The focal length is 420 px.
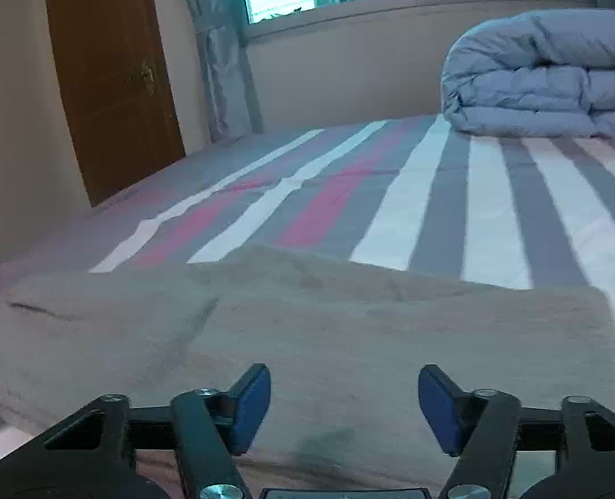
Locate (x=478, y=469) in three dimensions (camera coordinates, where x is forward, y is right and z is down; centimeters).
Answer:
(5.9, 2.8, 3.7)

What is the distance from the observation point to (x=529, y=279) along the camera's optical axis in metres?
0.276

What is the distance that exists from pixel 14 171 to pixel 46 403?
2187mm

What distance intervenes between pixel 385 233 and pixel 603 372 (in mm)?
250

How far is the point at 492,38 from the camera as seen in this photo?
2.249ft

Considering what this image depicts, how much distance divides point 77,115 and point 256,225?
2141mm

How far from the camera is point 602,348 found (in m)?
0.191

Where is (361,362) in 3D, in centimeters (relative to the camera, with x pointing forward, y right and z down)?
(23.7, 3.1, 6.6)

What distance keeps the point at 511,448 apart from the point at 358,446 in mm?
130

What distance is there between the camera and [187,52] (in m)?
1.777

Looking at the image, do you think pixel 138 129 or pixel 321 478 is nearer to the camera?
pixel 321 478

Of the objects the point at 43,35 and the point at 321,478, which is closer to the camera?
the point at 321,478

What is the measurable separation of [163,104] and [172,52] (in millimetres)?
258

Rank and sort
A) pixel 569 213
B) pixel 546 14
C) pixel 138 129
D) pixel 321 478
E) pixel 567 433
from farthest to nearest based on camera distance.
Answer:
pixel 138 129 > pixel 546 14 > pixel 569 213 > pixel 321 478 > pixel 567 433

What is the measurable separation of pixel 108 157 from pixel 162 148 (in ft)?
1.296

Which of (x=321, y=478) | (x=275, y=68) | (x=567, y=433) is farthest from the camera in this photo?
(x=275, y=68)

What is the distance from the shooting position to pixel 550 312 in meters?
0.235

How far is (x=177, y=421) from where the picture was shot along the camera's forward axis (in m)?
0.080

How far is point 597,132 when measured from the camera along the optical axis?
61.9 centimetres

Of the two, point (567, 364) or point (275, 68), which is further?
point (275, 68)

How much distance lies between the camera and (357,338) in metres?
0.260

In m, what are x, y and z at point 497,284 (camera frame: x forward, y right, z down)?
(0.280, 0.136, 0.024)

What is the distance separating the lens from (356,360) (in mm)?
240
